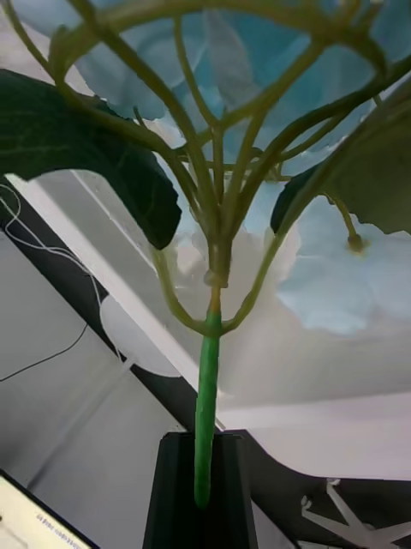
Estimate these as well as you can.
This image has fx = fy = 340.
> how much further back is the spot at [90, 488] compared to the spot at [53, 181]
A rough figure will do.
4ft
> How far back from the lens is the spot at [68, 359]? A rough figure will do.
5ft
> Straight-line distance, the spot at [53, 181] to the spot at [90, 488]? A rough figure will do.
5ft
> Give me the depth of the spot at [74, 439]. A rough figure will do.
5ft
> Out of the spot at [288, 280] and the spot at [29, 531], which one is the farther away?
the spot at [29, 531]
> What distance separates the spot at [149, 441] from the spot at [68, 359]? A rough figure will do.
2ft
> what is distance between the spot at [74, 439] and the spot at [288, 280]
A rough figure will do.
5ft
